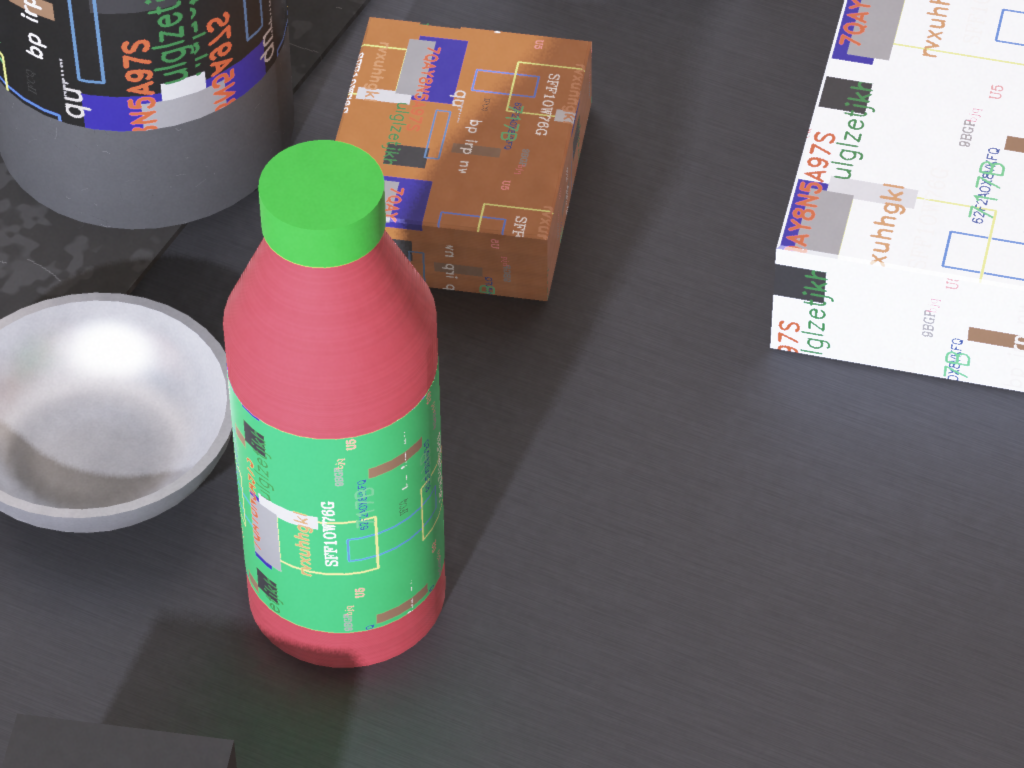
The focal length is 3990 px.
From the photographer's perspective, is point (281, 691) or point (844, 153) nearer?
point (281, 691)

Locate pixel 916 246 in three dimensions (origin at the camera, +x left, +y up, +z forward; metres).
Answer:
(-0.111, 0.038, 1.092)

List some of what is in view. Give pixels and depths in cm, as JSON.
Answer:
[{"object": "bowl", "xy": [107, 411], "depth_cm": 110.2}]

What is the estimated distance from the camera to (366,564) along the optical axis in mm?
1020

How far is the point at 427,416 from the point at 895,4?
23.7cm

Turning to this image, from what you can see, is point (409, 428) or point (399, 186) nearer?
point (409, 428)

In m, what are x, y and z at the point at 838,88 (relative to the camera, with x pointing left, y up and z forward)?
(-0.093, 0.084, 1.133)

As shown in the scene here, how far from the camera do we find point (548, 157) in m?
1.137

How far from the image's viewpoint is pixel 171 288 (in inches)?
44.94

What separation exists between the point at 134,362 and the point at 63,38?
0.091 metres

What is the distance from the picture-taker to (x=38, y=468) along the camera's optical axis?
1089 millimetres

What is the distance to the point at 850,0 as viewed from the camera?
1157 mm

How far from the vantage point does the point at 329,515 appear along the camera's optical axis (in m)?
1.004

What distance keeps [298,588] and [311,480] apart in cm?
4.6

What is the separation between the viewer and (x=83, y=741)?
969 millimetres

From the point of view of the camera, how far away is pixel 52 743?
38.14 inches

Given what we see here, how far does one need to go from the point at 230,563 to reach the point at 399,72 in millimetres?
169

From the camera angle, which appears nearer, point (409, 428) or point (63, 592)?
point (409, 428)
